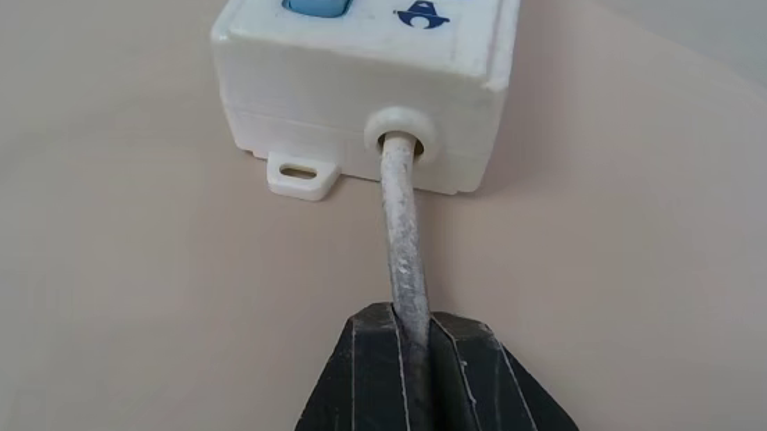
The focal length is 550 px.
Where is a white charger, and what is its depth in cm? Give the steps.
Pixel: (349, 43)
Opposite edges: (217, 70), (510, 70)
Apparent size = 510 − 217 = 293 px
Physical size ≈ 6.1 cm
Distance from the camera = focal length × physical size ÷ apparent size = 550 × 6.1 ÷ 293 = 11.5 cm
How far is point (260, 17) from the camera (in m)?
0.113
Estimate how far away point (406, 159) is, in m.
0.116
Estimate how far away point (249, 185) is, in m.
0.136
